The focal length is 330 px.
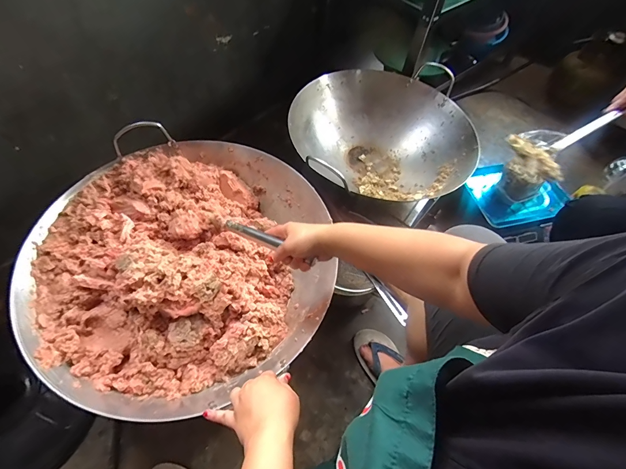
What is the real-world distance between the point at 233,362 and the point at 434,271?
0.395 m

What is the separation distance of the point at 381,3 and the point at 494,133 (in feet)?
2.303

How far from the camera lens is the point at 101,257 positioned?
63.1cm

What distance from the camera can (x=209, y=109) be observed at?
106.5cm

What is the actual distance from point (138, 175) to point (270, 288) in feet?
1.244

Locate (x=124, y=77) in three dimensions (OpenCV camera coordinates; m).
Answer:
(-0.488, -0.406, 0.844)

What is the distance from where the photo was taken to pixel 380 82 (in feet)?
3.555

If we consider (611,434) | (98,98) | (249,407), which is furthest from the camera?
(98,98)

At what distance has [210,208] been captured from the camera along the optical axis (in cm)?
69.8

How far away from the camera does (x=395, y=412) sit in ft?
0.722

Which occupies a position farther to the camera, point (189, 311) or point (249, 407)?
point (189, 311)

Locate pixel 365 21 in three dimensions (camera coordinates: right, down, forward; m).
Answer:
(0.179, -0.735, 1.122)

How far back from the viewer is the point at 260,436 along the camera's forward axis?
36.7 centimetres

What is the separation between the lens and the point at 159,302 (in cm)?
56.8

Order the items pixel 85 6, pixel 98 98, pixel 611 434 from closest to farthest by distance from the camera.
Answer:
1. pixel 611 434
2. pixel 85 6
3. pixel 98 98

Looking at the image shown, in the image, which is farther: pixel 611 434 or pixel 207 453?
pixel 207 453

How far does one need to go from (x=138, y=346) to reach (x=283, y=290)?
0.292m

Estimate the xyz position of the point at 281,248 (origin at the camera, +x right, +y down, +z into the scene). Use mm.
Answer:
(-51, 22, 524)

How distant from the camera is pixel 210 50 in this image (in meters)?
0.987

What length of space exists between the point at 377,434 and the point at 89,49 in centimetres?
97.4

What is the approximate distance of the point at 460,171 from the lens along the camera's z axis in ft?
2.941

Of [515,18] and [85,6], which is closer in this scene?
[85,6]

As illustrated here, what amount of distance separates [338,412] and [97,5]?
1092 millimetres
